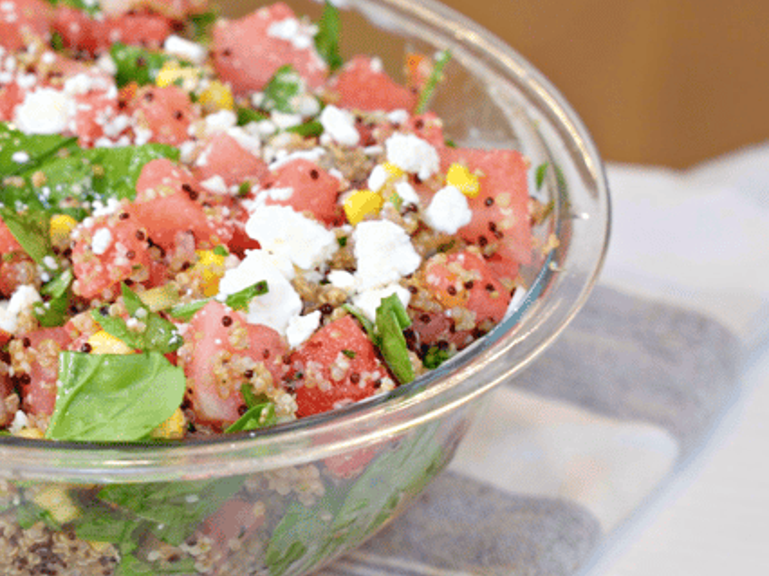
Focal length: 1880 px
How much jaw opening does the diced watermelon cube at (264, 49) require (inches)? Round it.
Around 1 inch, I'd say.

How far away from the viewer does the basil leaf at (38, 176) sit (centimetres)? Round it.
Estimated at 49 centimetres.

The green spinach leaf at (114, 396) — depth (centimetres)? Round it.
About 42 centimetres.

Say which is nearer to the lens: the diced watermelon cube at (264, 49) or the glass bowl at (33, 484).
Closer: the glass bowl

